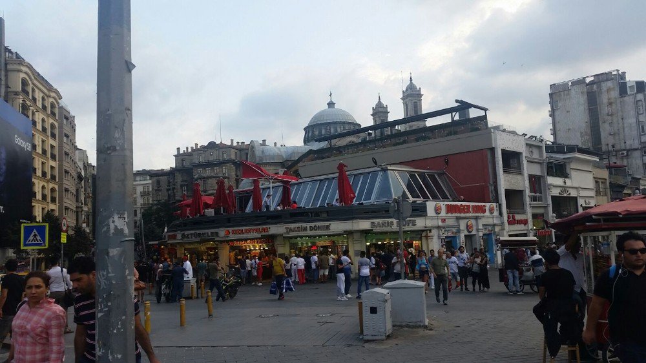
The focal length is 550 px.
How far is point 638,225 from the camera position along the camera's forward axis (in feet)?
27.4

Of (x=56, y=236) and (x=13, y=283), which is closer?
(x=13, y=283)

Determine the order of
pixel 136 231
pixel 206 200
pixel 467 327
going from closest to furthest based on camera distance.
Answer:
pixel 467 327 → pixel 206 200 → pixel 136 231

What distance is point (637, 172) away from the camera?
70000mm

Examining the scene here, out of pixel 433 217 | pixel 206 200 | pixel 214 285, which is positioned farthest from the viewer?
pixel 206 200

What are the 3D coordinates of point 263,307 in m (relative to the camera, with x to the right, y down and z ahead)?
(-1.84, 3.94, 17.06)

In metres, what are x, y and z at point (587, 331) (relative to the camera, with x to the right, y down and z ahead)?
(2.35, 1.33, 4.86)

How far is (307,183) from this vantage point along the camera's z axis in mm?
37906

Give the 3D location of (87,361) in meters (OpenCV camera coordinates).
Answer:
(-2.20, 1.68, 5.10)

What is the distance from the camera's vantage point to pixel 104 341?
389 centimetres

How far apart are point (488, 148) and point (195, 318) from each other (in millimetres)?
26895

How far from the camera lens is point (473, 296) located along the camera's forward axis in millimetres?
18609

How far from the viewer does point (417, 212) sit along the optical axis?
30031 millimetres

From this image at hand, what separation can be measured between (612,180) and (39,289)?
2473 inches

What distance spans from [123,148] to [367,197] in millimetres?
29095

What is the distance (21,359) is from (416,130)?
37490 mm

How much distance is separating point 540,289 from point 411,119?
34907 mm

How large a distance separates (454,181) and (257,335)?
93.4ft

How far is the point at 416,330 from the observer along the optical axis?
37.5ft

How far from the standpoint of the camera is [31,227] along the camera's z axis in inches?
569

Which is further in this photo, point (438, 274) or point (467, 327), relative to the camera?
point (438, 274)

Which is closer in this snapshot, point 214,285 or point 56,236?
point 214,285

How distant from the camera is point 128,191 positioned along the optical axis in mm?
4125
